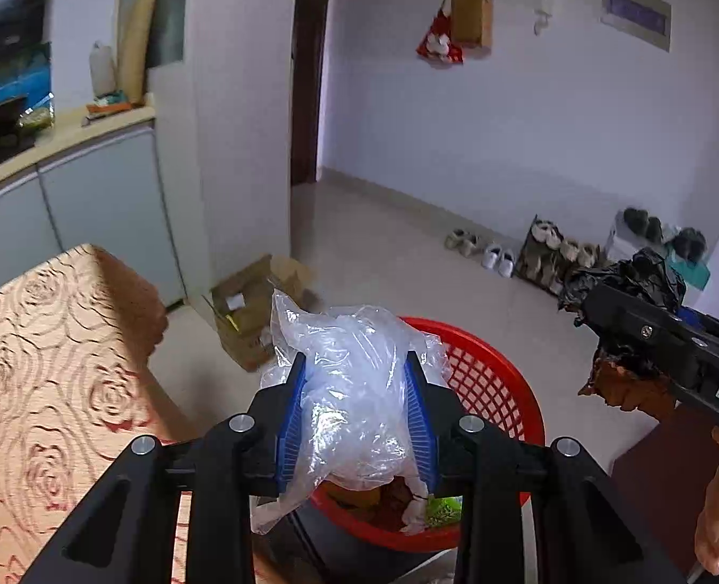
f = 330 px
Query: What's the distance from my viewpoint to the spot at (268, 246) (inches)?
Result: ~41.4 in
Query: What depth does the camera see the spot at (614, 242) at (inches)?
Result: ~46.5 in
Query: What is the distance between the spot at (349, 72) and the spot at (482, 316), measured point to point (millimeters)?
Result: ~1662 mm
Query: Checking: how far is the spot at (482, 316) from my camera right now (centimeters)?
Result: ~132.3 cm
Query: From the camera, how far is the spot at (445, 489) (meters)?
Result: ~0.064 m
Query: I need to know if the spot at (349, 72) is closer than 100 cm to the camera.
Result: No
